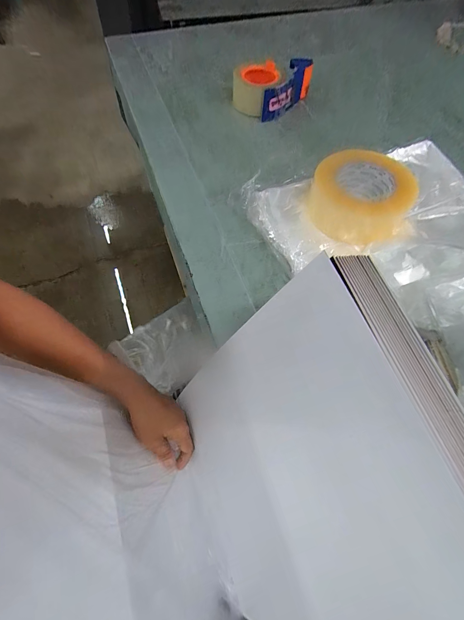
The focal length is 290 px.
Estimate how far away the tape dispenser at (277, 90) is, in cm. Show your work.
Opposite edges: (232, 88), (309, 88)
Physical size: about 15.2 cm
Size in pixels = 309 - 232 = 77 px
Distance = focal length * physical size / size in pixels = 290 * 15.2 / 77 = 57.2 cm
